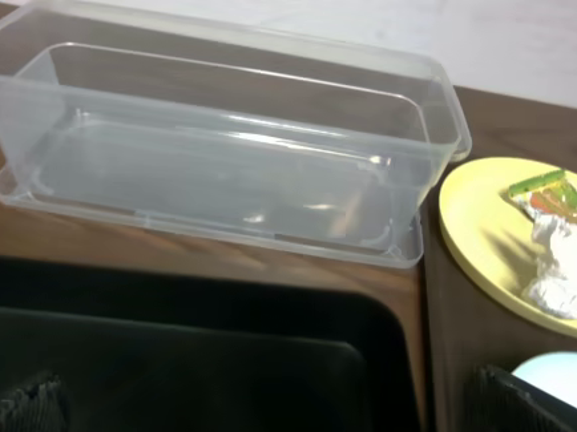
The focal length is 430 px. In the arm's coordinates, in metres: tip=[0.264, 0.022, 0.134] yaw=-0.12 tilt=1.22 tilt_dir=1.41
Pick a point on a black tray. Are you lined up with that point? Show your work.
Black tray: at (238, 379)
Spot straight below the gripper: below the image
Gap right in the image ≈ 0.004 m
Gap up in the image ≈ 0.071 m
Image right, in the arm's axes = (cos(yaw), sin(yaw)) = (cos(-0.12), sin(-0.12)) = (0.993, -0.120)
Image up, in the arm's axes = (-sin(yaw), cos(yaw)) = (0.120, 0.993)
Move = gap right × image right + gap up × image up = 0.004 × (0.993, -0.120) + 0.071 × (0.120, 0.993) = (0.012, 0.070) m
Target = tip + move = (0.264, 0.022) + (0.012, 0.070) = (0.276, 0.092) m
Distance to move = √(0.012² + 0.070²) = 0.071 m
Lined up (within 0.02 m)? 0.071 ≥ 0.02, so no
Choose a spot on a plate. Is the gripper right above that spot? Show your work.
Plate: at (487, 227)
Spot straight below the gripper: below the image
Gap right in the image ≈ 0.198 m
Gap up in the image ≈ 0.209 m
Image right, in the arm's axes = (cos(yaw), sin(yaw)) = (cos(-0.12), sin(-0.12)) = (0.993, -0.120)
Image up, in the arm's axes = (-sin(yaw), cos(yaw)) = (0.120, 0.993)
Move = gap right × image right + gap up × image up = 0.198 × (0.993, -0.120) + 0.209 × (0.120, 0.993) = (0.222, 0.184) m
Target = tip + move = (0.264, 0.022) + (0.222, 0.184) = (0.486, 0.206) m
Distance to move = √(0.222² + 0.184²) = 0.288 m
Lined up (within 0.02 m)? 0.288 ≥ 0.02, so no
